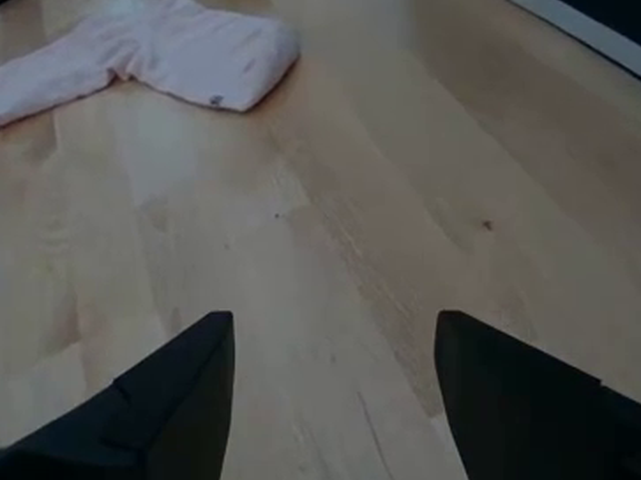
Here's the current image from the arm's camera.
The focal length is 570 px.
How far from the camera would you say the point at x=263, y=23 is (cm)? -> 36.1cm
Compare the depth of the point at x=306, y=249 and the point at x=0, y=82. Which is farther? -> The point at x=0, y=82
depth from camera for the point at x=76, y=322
Measure in cm. -> 27.7cm
Please report the distance between the lens and the point at x=20, y=329. Measure in cm. -> 28.7cm
Looking at this photo, what's the depth of the point at x=221, y=293 (cm)? -> 26.2cm
Give me the range from the camera to the point at x=6, y=412. Measure in cm. -> 25.8cm
